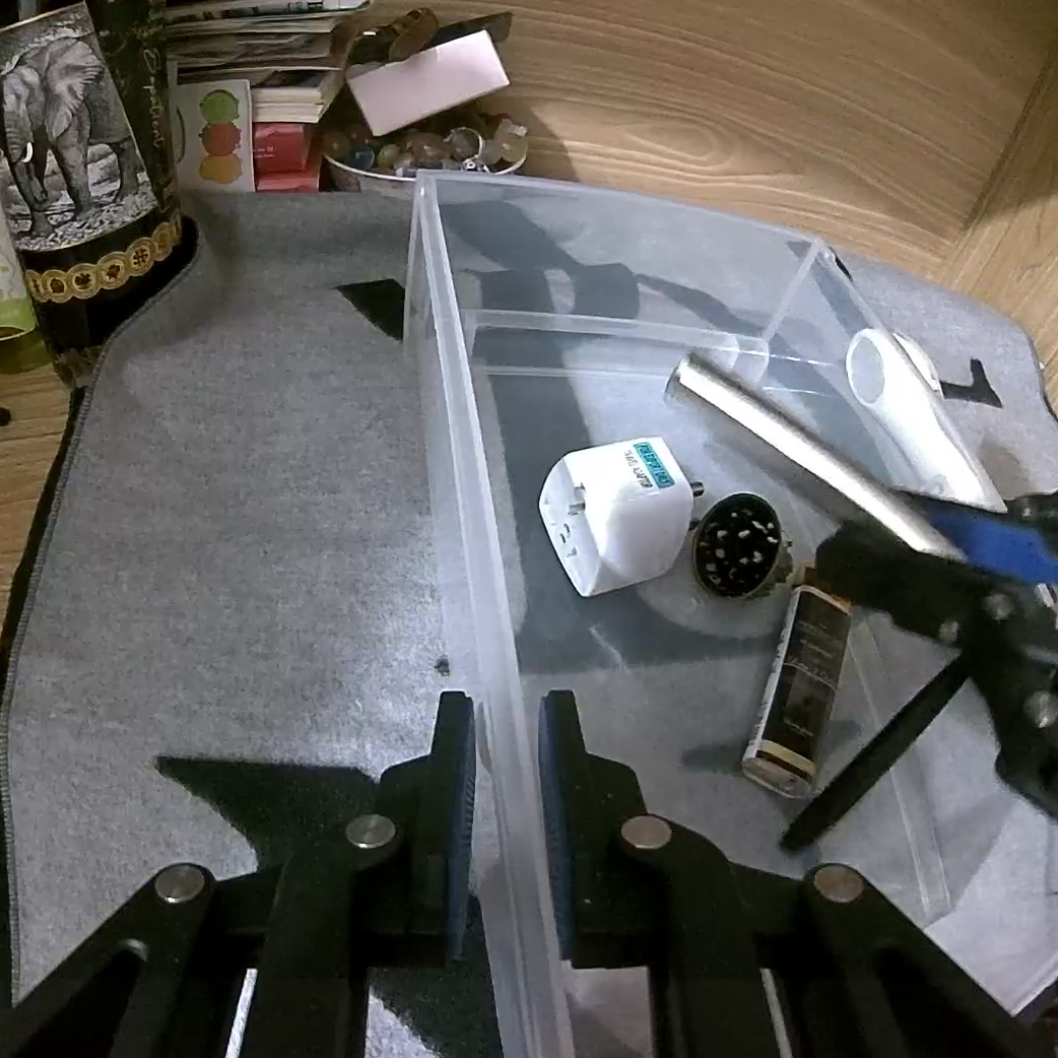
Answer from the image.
In a NumPy image array indexed as img[row, col] with row 0 at the top, is the row index of the dark wine bottle at (87, 221) larger than that of the white plug adapter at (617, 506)? Answer: No
If I add a logo on one half, which half keeps it off the part of the small bowl at (352, 180), right or left? Answer: Right
To list the dark wine bottle at (87, 221) ahead of the white plug adapter when naming things across the image from one edge to the other, which edge, left or right, do you begin at? Answer: Left
If the picture were rotated 270 degrees clockwise, would the white plug adapter appear below or above the dark wine bottle at (87, 221)? Answer: Above
